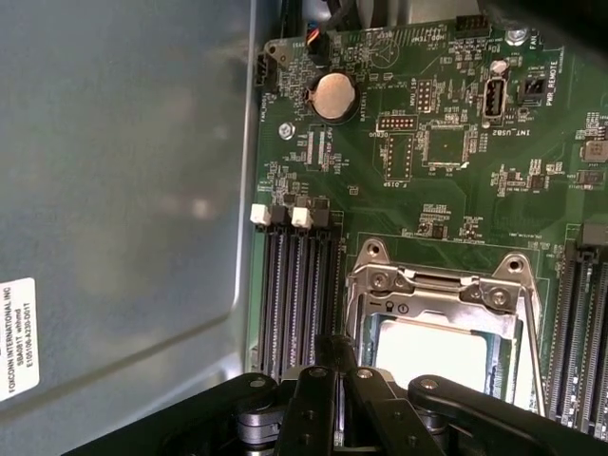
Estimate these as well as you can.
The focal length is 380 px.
[request] Tell me how far into the scene pixel (104, 371) sits, measured from the camera. In centimeters, please. Number only.
[reply] 12.0
[request] is pixel (356, 131) closer than 20cm to the camera
Answer yes or no.
[reply] Yes.
[request] What's the depth to pixel (40, 234)? In centimeters, please. Number only.
[reply] 9.7
[request] Say the depth of pixel (142, 328). In centimeters, please. Number only.
[reply] 13.3
[request] From where this photo was taken, how far away is pixel (58, 353)? In centimeters, please. Number only.
[reply] 10.5
